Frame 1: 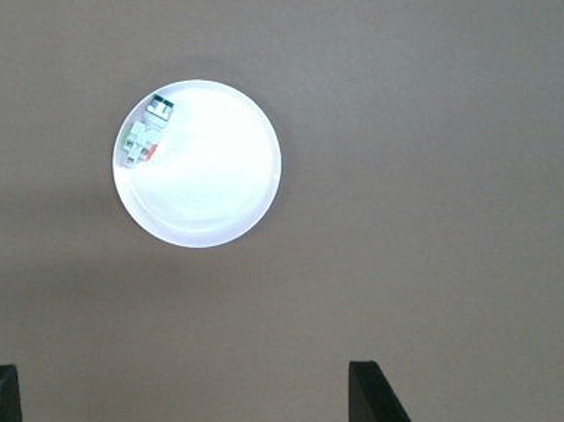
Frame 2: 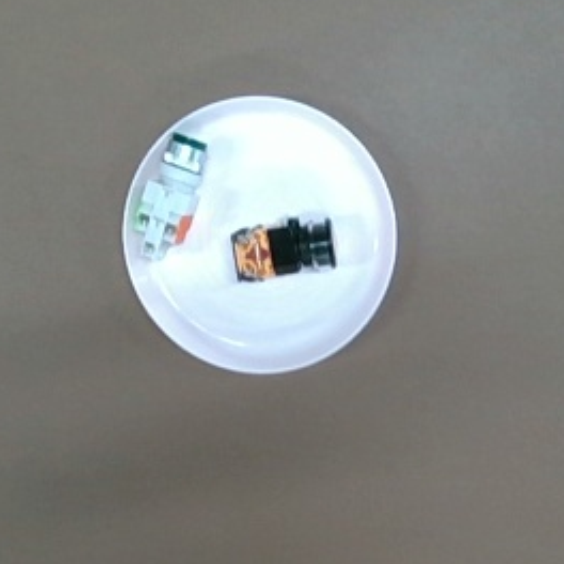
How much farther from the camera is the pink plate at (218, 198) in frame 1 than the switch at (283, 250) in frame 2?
8.4 centimetres
